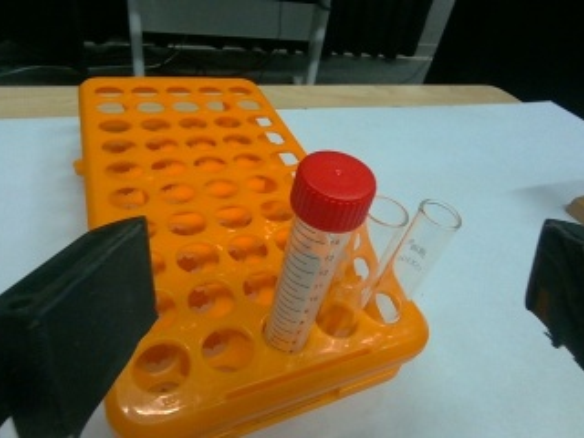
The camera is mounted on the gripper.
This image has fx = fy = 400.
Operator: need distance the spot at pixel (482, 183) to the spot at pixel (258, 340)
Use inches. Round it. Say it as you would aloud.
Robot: Eleven inches.
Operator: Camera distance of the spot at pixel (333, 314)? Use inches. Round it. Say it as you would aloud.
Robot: Six inches.
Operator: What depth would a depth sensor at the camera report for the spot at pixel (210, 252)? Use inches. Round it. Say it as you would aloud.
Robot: Seven inches.
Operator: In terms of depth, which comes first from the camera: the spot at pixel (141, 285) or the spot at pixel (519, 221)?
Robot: The spot at pixel (141, 285).
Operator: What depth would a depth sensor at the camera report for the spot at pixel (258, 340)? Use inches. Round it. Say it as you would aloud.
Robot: Six inches.
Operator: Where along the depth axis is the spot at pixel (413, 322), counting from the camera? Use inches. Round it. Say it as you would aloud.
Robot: Seven inches.
